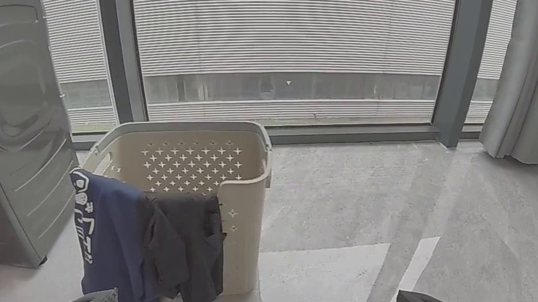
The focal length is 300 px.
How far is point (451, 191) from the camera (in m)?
1.012
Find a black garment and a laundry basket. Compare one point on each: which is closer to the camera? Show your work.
Black garment: at (181, 241), depth ≈ 50.5 cm
Laundry basket: at (208, 158), depth ≈ 75.5 cm
Depths: 50.5 < 75.5
Closer to the camera: black garment
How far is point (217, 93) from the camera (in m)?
1.311
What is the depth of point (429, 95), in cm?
136.2
